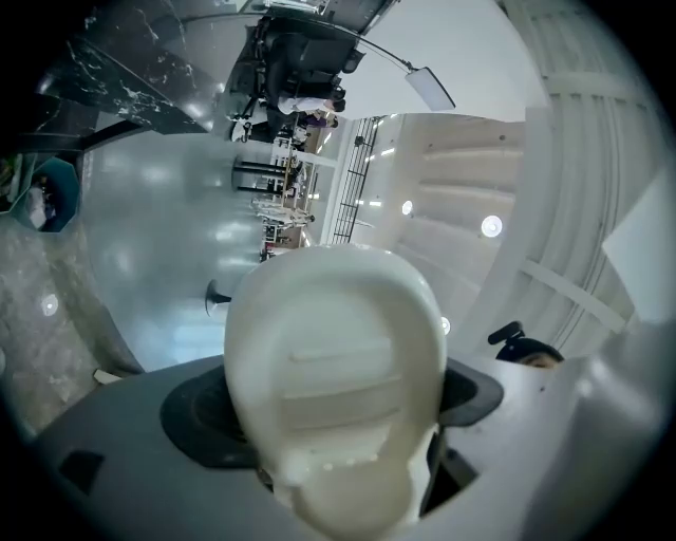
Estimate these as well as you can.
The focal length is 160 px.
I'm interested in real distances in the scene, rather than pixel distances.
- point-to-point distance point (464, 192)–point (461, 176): 0.68 m
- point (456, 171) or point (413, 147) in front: point (456, 171)
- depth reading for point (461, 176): 4.67 m
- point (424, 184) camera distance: 6.25 m
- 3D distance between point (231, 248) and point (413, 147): 8.04 m
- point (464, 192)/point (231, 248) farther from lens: point (464, 192)
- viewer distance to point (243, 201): 2.69 m
